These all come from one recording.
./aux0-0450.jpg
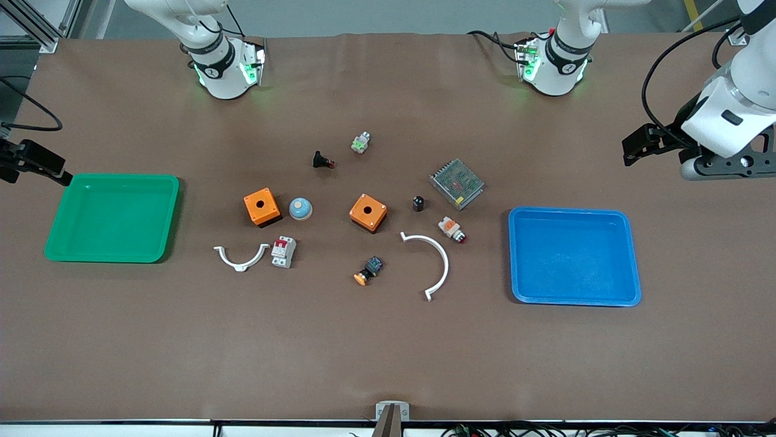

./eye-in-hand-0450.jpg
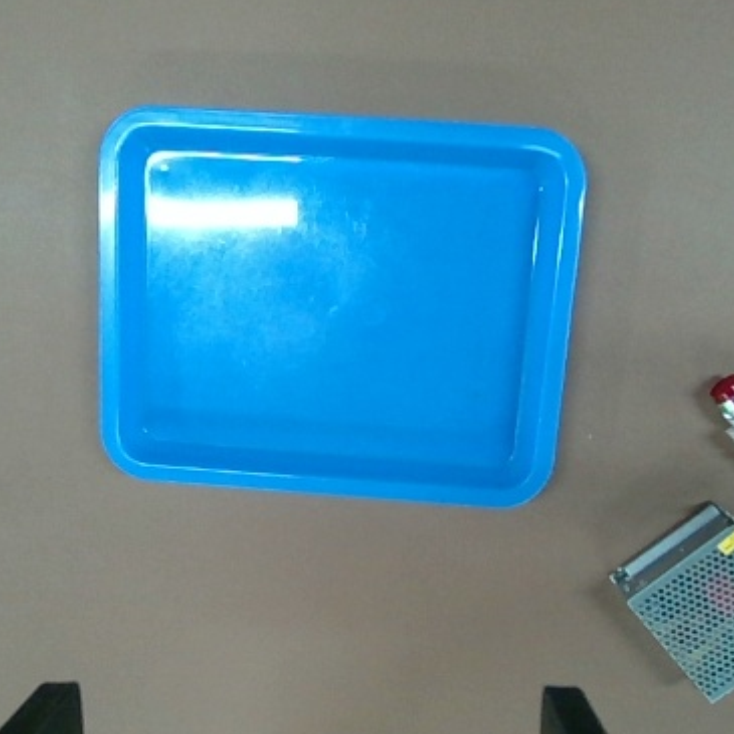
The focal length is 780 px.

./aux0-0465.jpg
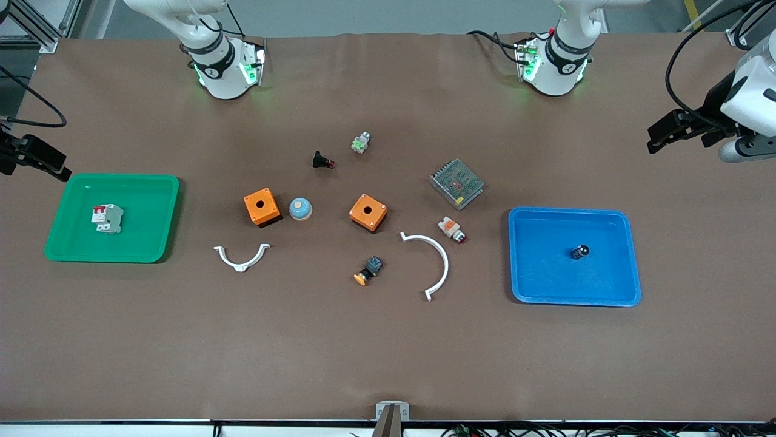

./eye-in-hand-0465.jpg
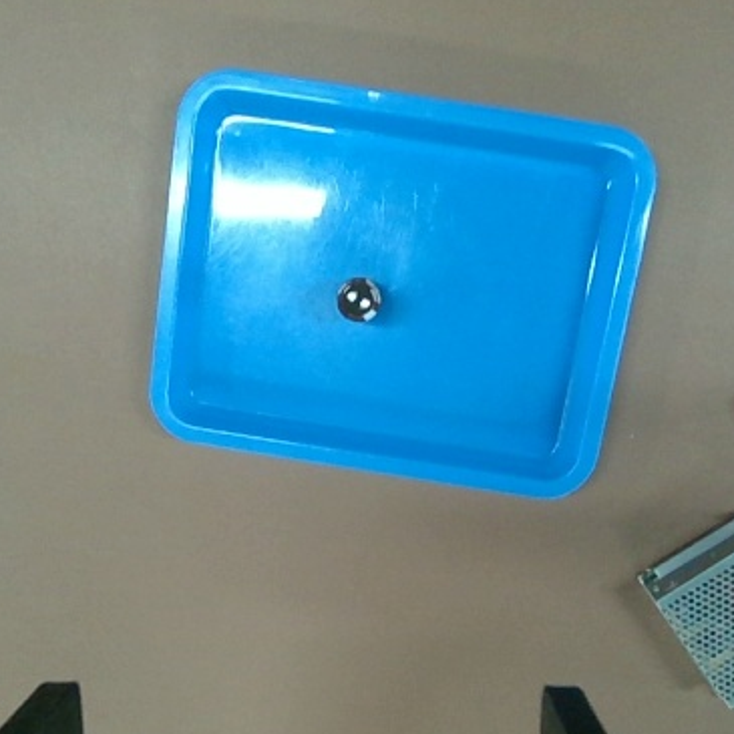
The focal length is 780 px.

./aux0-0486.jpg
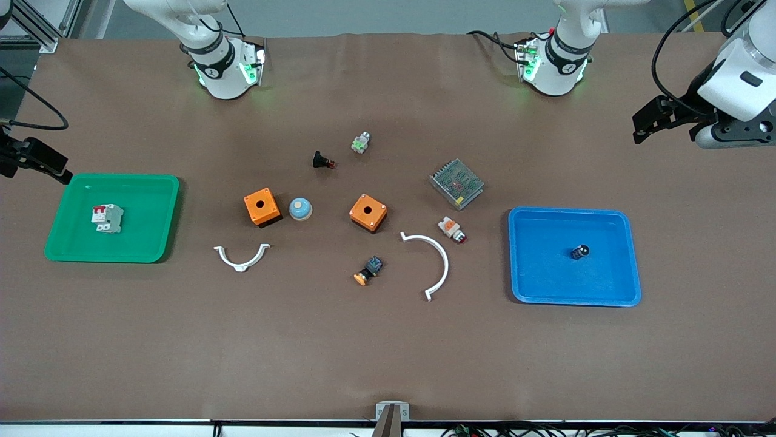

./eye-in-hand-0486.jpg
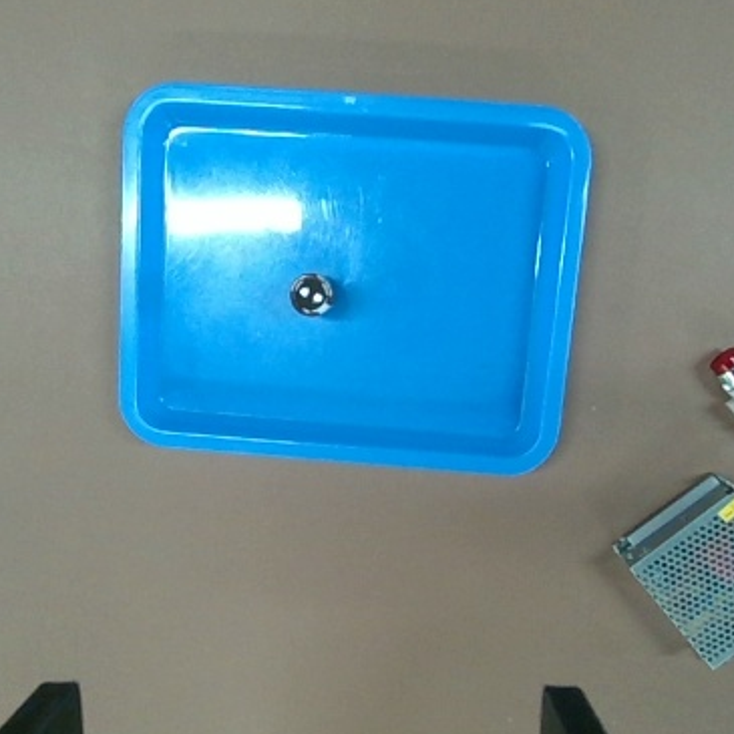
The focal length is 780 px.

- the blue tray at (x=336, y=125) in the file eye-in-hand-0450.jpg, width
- About 336mm.
